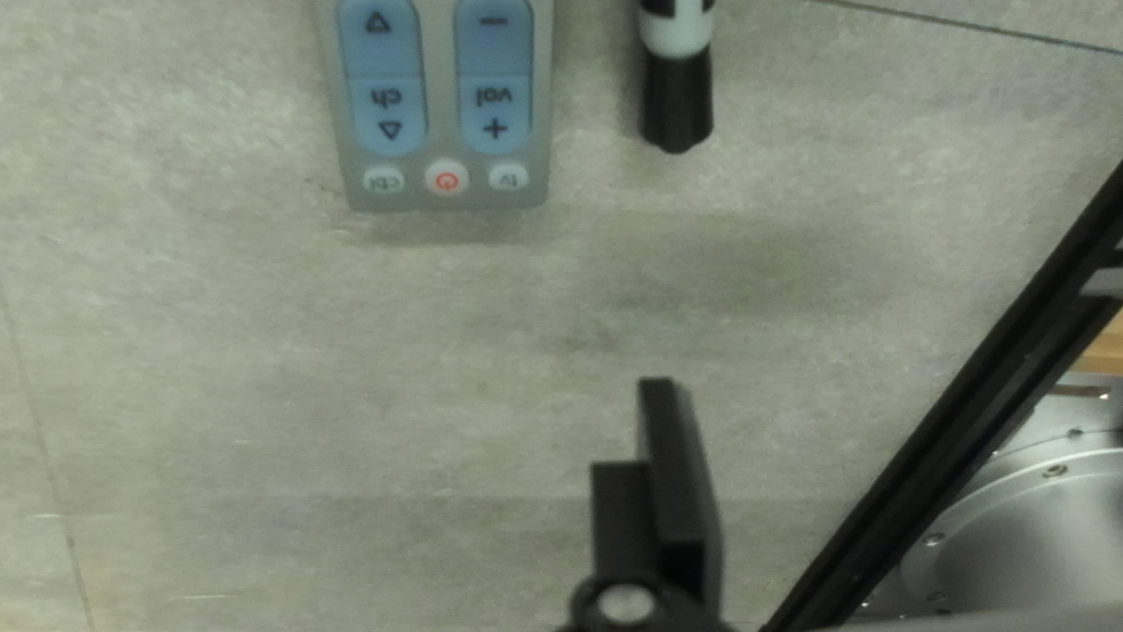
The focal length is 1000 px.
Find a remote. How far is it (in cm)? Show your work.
Location: (447, 56)
Opposite edges: (321, 49), (551, 49)
Apparent size = 551 - 321 = 230 px
Actual size ≈ 4.6 cm
Distance = focal length · actual size / apparent size = 1000 · 4.6 / 230 = 20.0 cm
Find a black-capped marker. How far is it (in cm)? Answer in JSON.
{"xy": [675, 36], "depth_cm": 21.2}
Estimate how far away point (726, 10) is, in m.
0.227
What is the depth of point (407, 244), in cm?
26.9
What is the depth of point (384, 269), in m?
0.274
